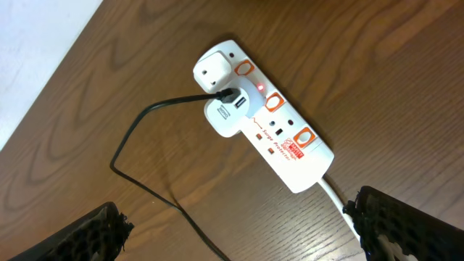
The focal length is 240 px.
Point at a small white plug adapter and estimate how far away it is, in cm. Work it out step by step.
Pixel: (226, 114)
Opposite edges: (213, 126), (255, 86)
Apparent size = √((255 - 213)² + (126 - 86)²) = 58 px
Real size ≈ 6.5 cm
Depth = focal length · real size / apparent size = 240 · 6.5 / 58 = 26.9 cm
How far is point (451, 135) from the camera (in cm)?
24.1
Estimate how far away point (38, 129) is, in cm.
46.6
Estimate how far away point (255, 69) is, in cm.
28.6
